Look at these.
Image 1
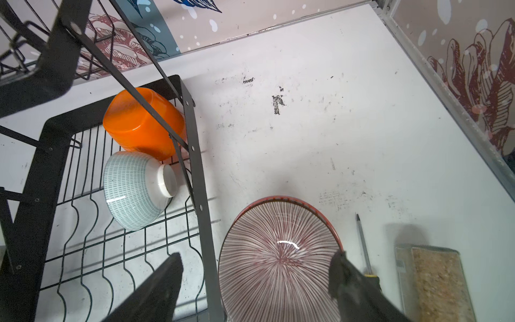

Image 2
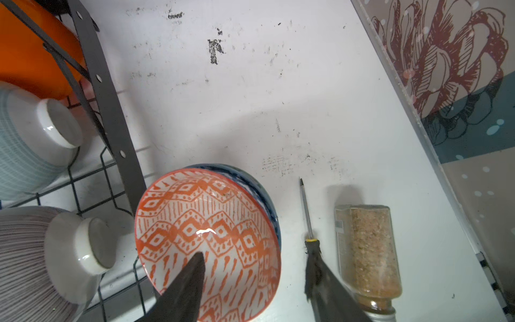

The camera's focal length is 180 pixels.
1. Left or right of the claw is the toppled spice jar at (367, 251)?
Right
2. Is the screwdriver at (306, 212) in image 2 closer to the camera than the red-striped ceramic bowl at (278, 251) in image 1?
No
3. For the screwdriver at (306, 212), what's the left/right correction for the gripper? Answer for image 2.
7.0 cm to the right
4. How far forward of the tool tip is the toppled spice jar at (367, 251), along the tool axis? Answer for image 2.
6.8 cm
